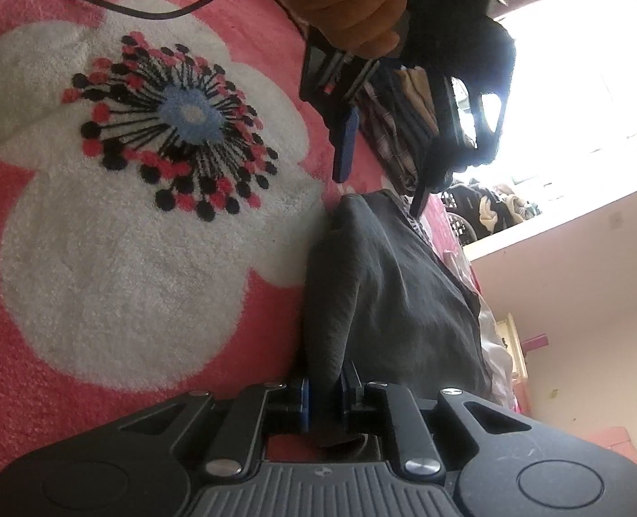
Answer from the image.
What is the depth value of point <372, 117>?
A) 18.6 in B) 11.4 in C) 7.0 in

A) 18.6 in

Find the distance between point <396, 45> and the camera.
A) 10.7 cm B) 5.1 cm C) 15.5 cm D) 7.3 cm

C) 15.5 cm

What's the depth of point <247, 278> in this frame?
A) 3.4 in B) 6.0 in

B) 6.0 in

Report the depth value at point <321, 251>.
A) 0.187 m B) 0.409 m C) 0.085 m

A) 0.187 m

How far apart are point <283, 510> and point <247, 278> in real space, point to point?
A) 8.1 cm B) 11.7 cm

B) 11.7 cm

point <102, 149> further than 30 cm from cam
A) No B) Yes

A) No

